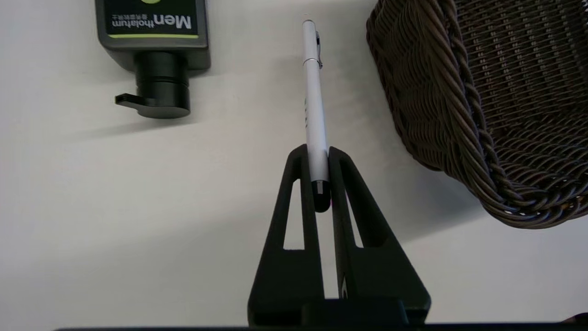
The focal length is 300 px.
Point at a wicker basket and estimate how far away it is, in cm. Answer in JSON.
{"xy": [483, 59], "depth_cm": 26.3}
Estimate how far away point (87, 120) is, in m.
0.199
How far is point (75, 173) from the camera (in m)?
0.195
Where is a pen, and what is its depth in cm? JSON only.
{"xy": [317, 147], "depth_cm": 12.6}
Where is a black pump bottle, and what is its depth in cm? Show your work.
Pixel: (152, 30)
Opposite edges: (114, 59), (210, 59)
Size in pixels = 210 - 114 = 96 px
Real size ≈ 5.9 cm
Depth = focal length × real size / size in pixels = 300 × 5.9 / 96 = 18.4 cm
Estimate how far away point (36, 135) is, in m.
0.191
